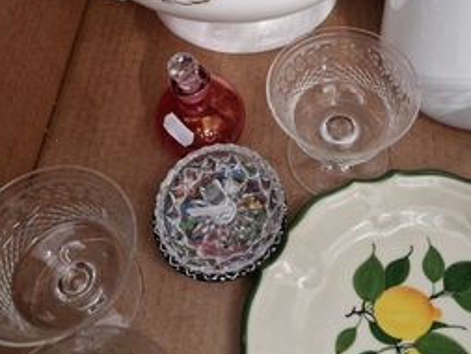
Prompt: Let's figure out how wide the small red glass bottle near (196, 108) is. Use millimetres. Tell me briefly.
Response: The small red glass bottle near (196, 108) is approximately 59 millimeters in width.

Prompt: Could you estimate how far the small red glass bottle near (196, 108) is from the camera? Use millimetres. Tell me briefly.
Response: In camera coordinates, the small red glass bottle near (196, 108) has a depth of 705 millimeters.

